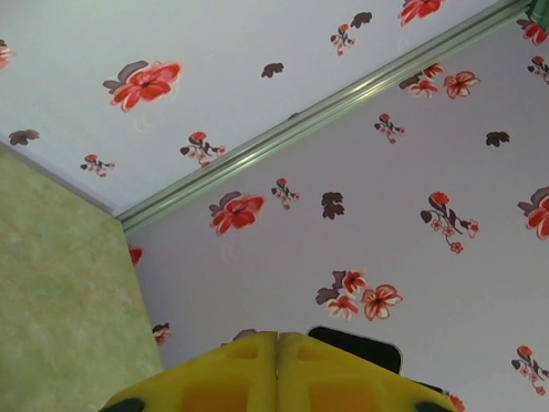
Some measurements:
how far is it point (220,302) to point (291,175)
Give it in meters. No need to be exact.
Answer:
Best guess: 0.29 m.
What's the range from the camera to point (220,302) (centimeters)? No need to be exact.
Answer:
I'd say 83 cm.
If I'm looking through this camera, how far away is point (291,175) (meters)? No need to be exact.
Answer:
Close to 0.88 m.
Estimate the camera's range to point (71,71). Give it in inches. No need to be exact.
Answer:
Its depth is about 23 in.
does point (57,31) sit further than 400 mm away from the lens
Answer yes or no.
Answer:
yes
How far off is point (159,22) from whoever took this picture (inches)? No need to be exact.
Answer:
Roughly 23 in.
